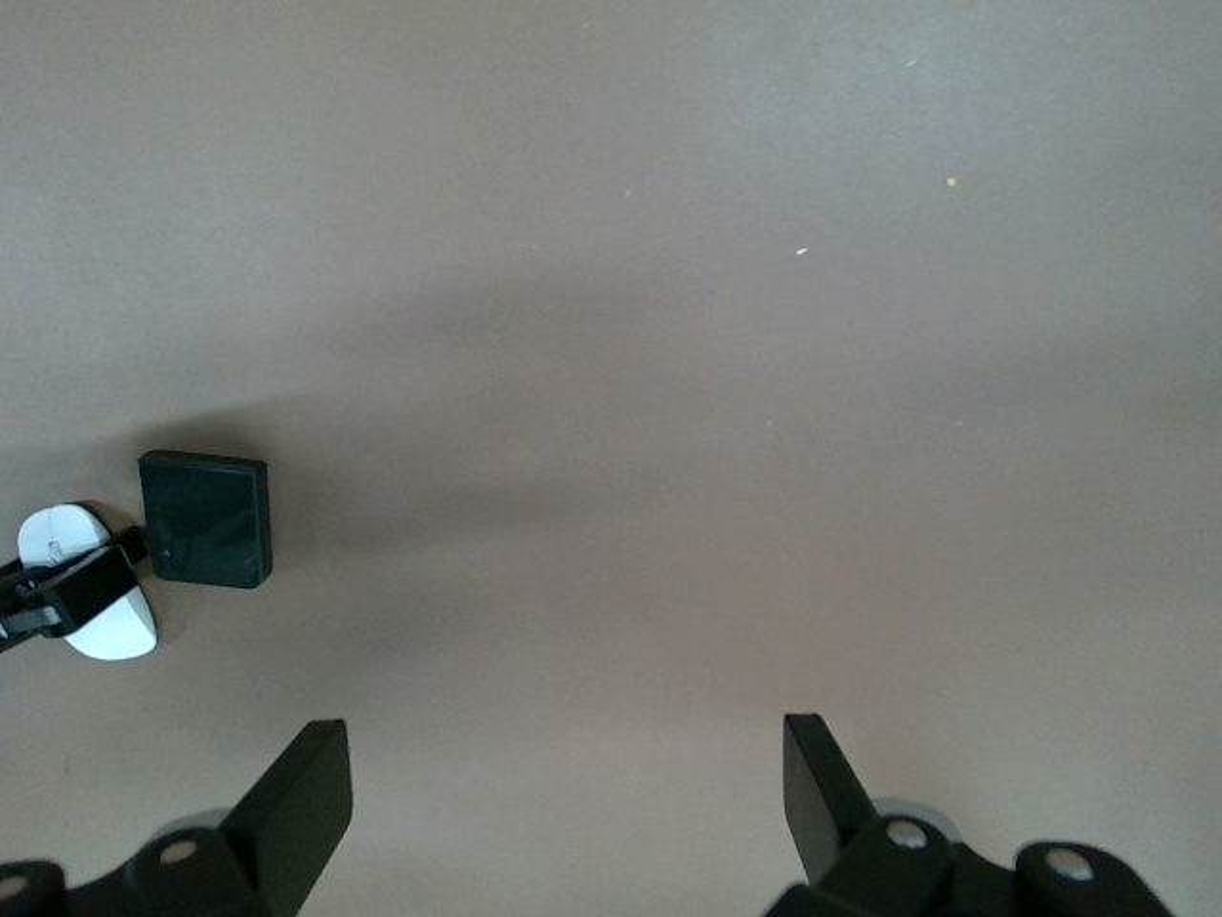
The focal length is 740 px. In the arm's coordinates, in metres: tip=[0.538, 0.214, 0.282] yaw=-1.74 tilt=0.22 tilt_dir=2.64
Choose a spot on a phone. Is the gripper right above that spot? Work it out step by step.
Phone: pixel (207, 518)
Spot straight below the gripper: (627, 407)
Error right in the picture ≈ -0.258 m
Error up in the picture ≈ -0.067 m
Picture right, in the arm's axes = (cos(yaw), sin(yaw)) = (cos(-1.74), sin(-1.74)) = (-0.168, -0.986)
Picture up, in the arm's axes = (-sin(yaw), cos(yaw)) = (0.986, -0.168)
Move = error right × picture right + error up × picture up = -0.258 × (-0.168, -0.986) + (-0.067) × (0.986, -0.168) = (-0.023, 0.266) m
Goal = tip + move = (0.538, 0.214) + (-0.023, 0.266) = (0.515, 0.480) m
Distance to move = √((-0.023)² + 0.266²) = 0.267 m
Lined up (within 0.02 m)? 0.267 ≥ 0.02, so no
